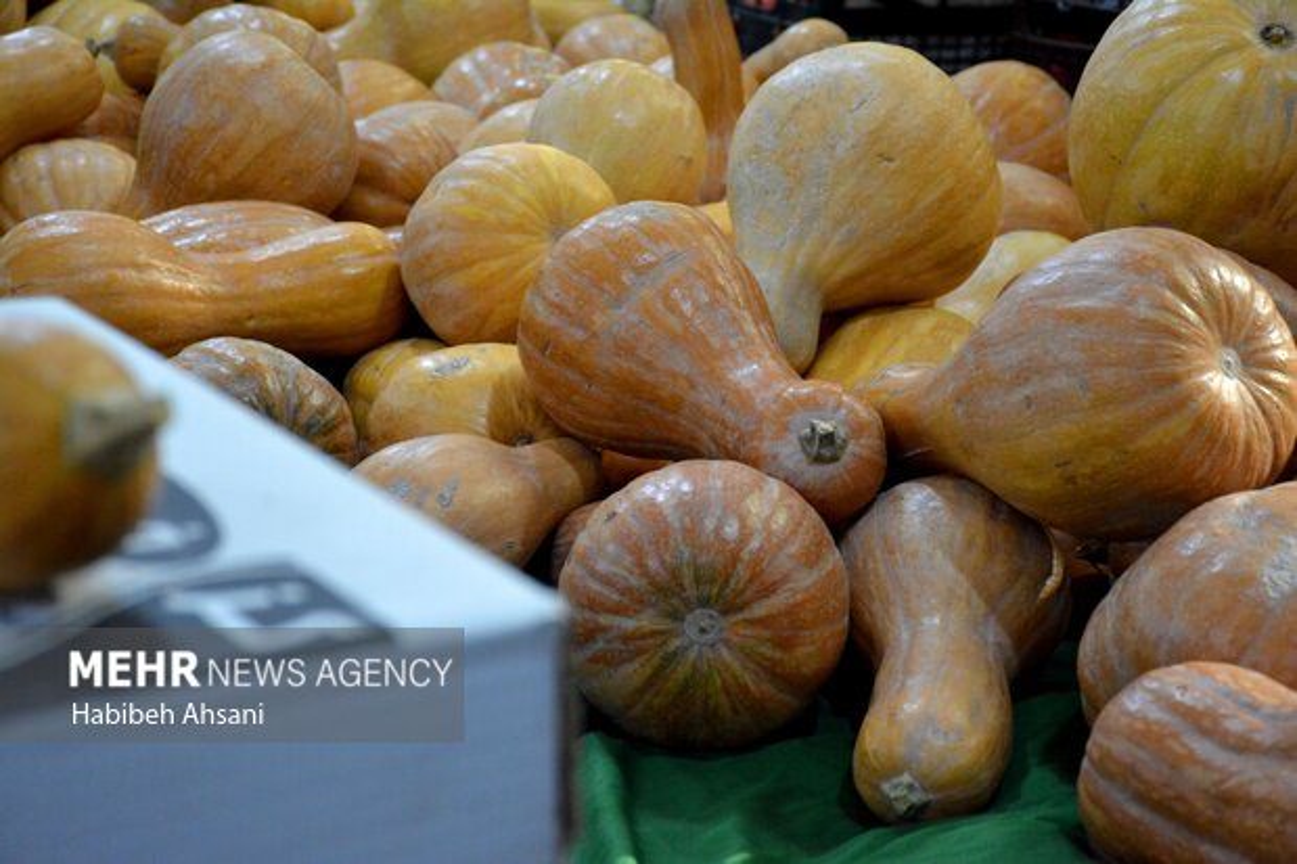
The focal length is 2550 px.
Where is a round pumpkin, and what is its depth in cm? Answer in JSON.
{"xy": [703, 605], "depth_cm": 163.3}
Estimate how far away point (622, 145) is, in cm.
226.1
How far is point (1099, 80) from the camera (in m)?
2.019
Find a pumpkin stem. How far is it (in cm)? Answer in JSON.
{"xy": [111, 432], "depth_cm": 96.1}
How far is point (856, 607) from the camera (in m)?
1.723
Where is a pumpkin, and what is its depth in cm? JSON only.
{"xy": [687, 360], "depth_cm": 178.7}
